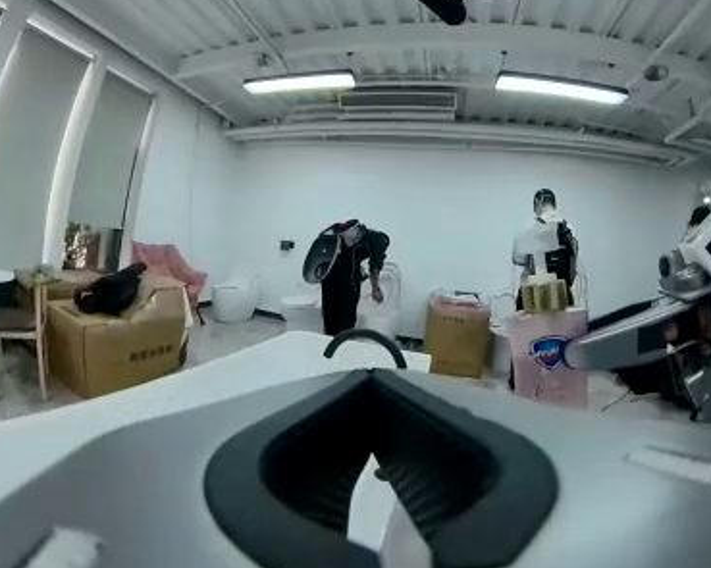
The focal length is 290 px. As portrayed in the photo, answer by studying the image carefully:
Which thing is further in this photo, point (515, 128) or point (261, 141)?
point (261, 141)

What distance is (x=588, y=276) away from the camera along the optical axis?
9.986 feet

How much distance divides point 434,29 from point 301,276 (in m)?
3.233

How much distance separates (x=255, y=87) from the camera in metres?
2.436

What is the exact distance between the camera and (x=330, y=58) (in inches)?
91.12

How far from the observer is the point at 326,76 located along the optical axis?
85.64 inches

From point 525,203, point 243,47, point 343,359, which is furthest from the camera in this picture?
point 525,203

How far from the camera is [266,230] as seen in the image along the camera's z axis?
402.6 cm

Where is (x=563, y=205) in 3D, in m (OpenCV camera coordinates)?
(2.638, -0.911, 3.036)

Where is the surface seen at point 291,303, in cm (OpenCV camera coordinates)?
(-68.2, 21.5, 312.1)

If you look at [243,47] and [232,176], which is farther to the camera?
[232,176]

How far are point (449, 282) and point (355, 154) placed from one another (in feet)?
6.887

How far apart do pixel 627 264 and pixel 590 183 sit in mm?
1190

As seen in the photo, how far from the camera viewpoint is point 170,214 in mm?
3206

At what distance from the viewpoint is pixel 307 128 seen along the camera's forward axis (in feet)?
10.744

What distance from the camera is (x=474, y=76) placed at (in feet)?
7.404

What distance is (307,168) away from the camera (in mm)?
3815

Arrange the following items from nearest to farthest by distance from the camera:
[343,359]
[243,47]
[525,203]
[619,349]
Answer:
[619,349]
[343,359]
[243,47]
[525,203]

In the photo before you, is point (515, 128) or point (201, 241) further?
point (201, 241)

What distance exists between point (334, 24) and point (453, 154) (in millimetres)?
2166

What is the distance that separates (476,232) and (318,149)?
2.437 m

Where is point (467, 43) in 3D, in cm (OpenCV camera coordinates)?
(85.1, -181.8, 162.7)

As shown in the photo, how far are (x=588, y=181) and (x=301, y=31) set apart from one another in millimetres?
3817
